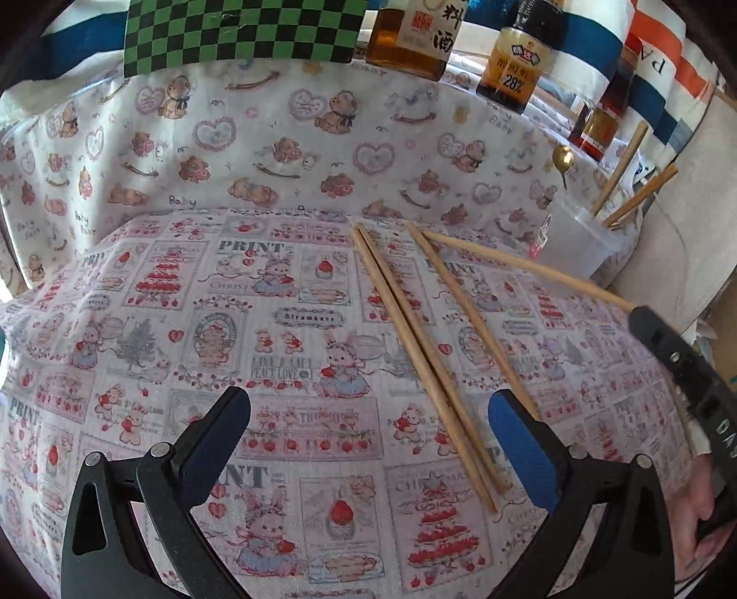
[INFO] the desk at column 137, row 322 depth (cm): 14.1
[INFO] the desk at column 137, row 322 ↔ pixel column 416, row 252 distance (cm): 23.4
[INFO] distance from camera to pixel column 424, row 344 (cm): 18.0
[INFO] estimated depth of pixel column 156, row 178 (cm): 18.1
